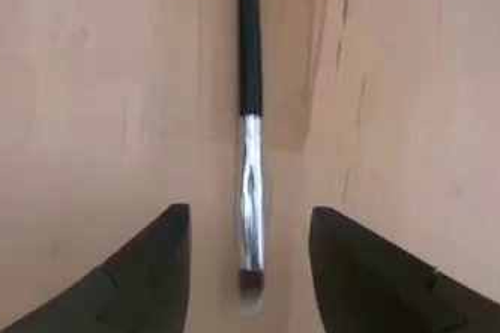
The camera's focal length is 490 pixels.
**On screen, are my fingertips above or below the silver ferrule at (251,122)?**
Below

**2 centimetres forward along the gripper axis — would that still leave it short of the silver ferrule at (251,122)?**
Yep

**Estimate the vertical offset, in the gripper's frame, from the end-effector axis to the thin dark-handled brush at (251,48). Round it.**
4 centimetres up

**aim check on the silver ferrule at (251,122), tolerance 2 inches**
Yep

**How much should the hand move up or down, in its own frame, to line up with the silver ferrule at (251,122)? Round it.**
2 centimetres up

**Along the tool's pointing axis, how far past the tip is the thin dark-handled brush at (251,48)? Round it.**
About 4 centimetres

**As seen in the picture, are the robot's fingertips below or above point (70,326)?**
Above

